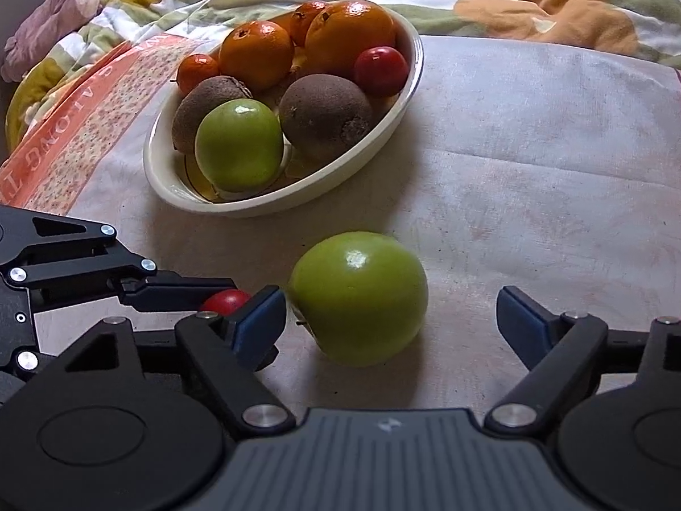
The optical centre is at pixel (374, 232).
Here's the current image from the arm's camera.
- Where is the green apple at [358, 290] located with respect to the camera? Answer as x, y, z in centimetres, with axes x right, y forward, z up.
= (-0.9, 13.4, -3.2)
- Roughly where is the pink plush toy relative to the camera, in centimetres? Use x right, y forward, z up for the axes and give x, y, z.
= (-90.5, 88.9, 54.0)
